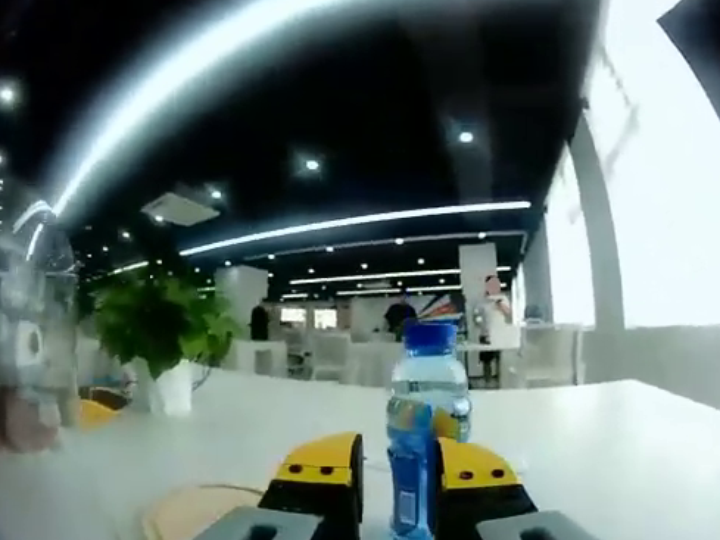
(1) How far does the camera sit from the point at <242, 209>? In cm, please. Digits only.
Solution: 409.6
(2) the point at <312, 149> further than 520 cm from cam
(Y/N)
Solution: N
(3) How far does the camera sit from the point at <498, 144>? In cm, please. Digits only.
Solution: 283.4
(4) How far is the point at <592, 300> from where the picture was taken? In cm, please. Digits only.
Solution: 206.0
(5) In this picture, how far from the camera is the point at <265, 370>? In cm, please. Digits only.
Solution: 422.8
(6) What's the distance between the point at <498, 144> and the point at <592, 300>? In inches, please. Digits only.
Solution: 71.9
